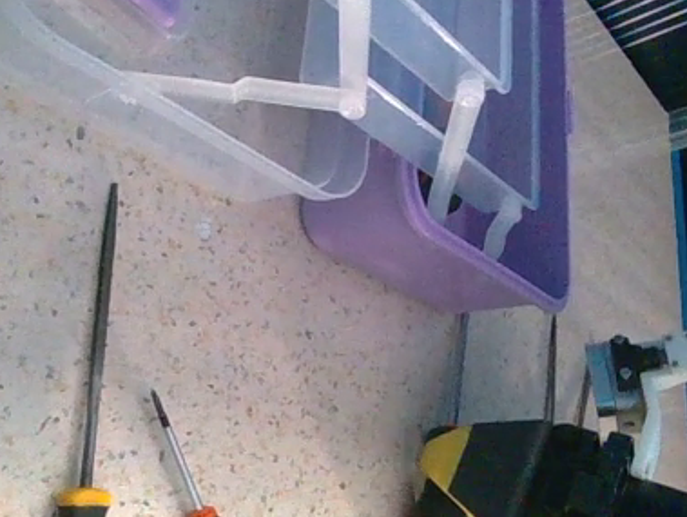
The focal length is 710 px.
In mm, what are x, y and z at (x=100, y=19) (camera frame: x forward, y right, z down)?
(278, -95, -94)

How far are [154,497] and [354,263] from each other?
151 millimetres

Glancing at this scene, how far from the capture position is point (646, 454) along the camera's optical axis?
339 mm

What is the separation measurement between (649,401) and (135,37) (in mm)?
287

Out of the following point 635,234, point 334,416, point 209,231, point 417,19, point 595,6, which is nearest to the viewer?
point 417,19

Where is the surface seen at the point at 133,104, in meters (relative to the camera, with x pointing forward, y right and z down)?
(0.231, -0.069, -0.050)

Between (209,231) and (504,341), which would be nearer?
(209,231)

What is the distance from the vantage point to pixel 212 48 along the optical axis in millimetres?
321

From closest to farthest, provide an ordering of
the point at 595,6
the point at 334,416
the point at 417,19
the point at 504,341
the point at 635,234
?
the point at 417,19 → the point at 334,416 → the point at 504,341 → the point at 635,234 → the point at 595,6

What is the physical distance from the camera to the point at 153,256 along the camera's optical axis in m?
0.28

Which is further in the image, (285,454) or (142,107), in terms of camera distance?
(285,454)

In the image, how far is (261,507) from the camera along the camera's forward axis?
293 mm

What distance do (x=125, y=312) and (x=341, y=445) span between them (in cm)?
13.0

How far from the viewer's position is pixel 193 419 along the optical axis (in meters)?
0.28

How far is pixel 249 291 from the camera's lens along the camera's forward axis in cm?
31.1

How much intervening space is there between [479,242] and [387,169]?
2.87 inches

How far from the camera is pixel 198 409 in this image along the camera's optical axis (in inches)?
10.97

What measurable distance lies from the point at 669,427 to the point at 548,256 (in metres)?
0.41

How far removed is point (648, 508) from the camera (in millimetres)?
305

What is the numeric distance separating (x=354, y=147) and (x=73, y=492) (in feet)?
0.55

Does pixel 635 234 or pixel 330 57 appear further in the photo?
pixel 635 234

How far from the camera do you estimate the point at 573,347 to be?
557 mm

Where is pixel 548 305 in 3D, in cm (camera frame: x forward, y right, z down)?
(37.3, 10.8, 2.5)
